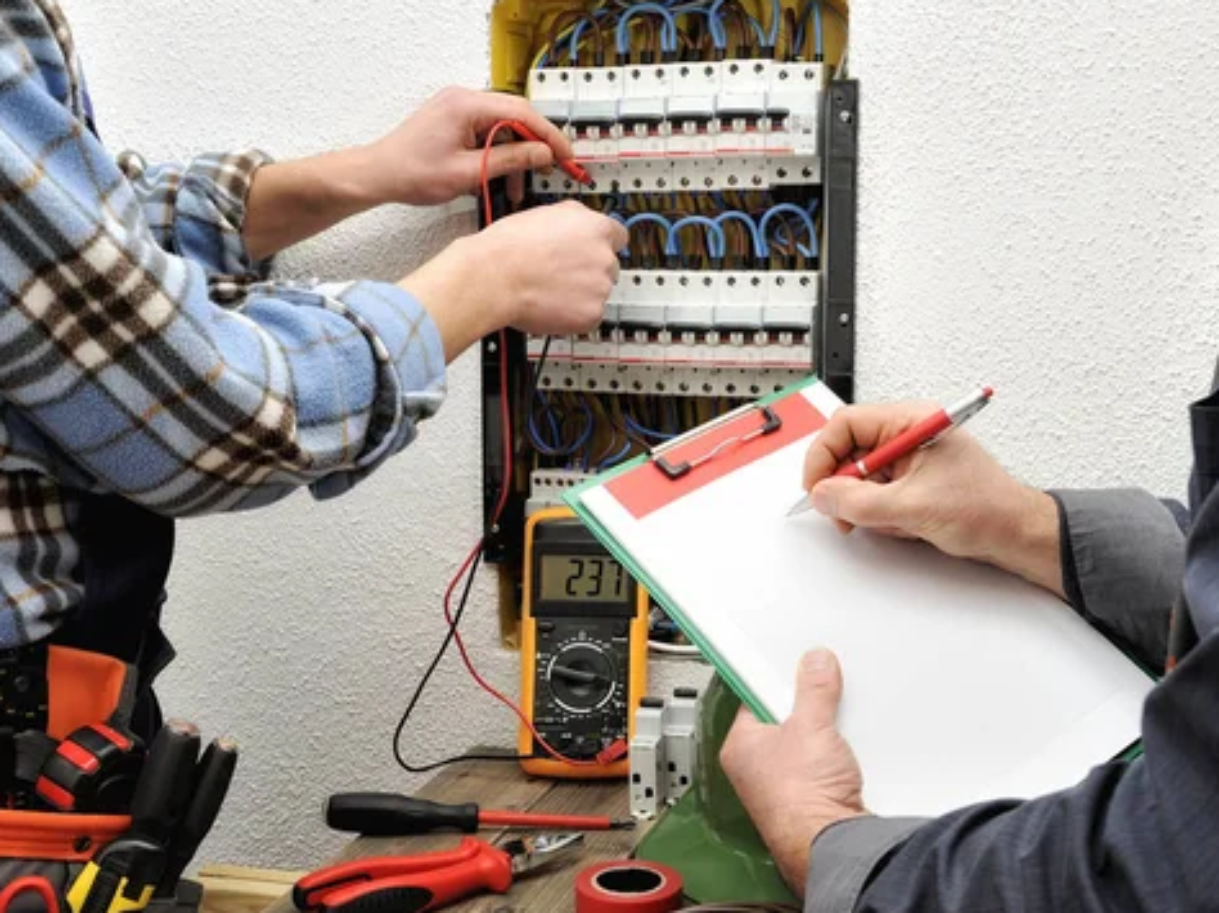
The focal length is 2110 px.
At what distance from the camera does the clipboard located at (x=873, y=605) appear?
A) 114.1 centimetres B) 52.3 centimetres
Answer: A)
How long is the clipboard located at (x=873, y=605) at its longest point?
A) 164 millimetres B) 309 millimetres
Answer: B)
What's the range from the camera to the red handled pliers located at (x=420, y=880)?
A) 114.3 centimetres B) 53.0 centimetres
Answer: A)
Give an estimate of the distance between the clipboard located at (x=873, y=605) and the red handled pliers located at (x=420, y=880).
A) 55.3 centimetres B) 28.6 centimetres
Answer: B)
